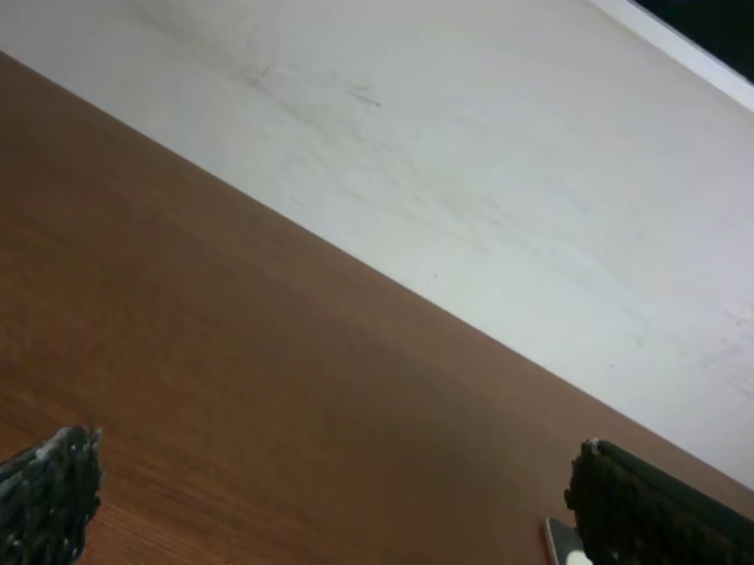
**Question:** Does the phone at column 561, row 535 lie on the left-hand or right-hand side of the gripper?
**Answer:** right

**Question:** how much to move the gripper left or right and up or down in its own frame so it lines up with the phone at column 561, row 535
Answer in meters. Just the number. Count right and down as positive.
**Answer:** [0.174, 0.288]

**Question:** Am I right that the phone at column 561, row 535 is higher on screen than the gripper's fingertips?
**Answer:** no

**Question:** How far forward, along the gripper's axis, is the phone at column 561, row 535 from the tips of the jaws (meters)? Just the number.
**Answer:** 0.205

